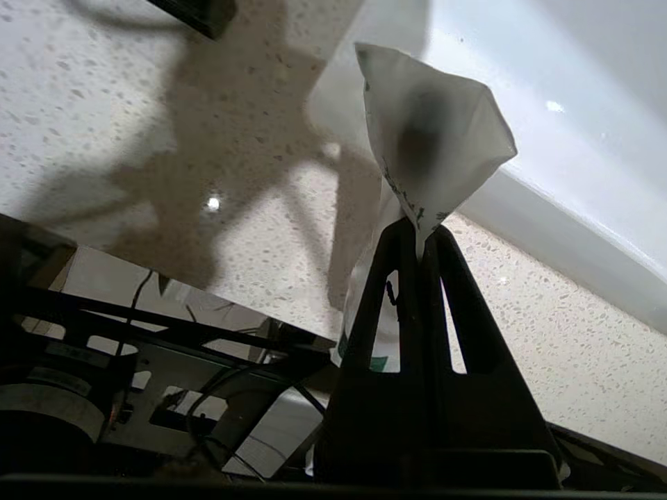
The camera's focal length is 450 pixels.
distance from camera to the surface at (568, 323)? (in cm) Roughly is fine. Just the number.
32
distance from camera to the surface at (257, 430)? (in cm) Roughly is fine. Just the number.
41
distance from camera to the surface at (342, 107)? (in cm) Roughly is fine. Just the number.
23
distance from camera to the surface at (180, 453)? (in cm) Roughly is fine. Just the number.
44
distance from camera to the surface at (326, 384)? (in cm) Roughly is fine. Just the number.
41
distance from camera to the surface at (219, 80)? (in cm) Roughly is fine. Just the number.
22
